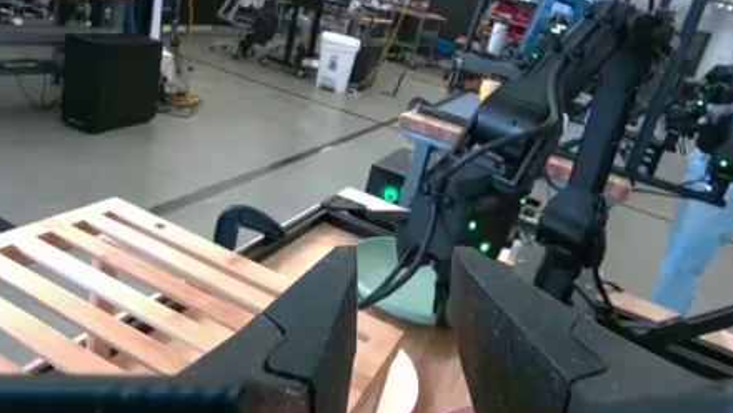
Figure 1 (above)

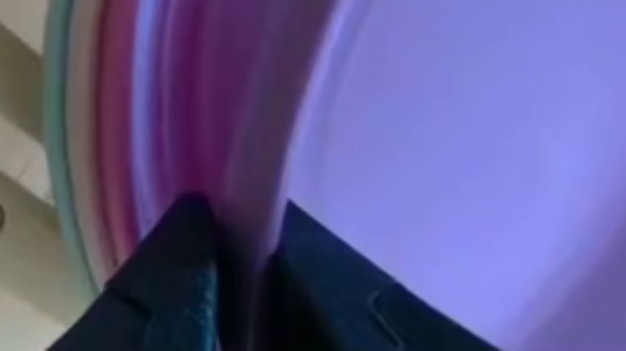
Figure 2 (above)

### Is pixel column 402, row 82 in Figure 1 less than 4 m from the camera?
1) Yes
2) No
2) No

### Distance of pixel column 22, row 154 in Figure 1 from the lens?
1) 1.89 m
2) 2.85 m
2) 2.85 m

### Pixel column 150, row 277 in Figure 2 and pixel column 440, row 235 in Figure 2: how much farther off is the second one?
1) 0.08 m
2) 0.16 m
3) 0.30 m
1) 0.08 m

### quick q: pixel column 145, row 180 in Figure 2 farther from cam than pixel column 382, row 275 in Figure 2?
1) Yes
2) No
1) Yes

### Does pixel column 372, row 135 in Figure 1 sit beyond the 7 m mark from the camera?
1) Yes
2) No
2) No

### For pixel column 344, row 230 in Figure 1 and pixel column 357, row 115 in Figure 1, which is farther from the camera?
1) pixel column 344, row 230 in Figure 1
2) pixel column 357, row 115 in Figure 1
2) pixel column 357, row 115 in Figure 1

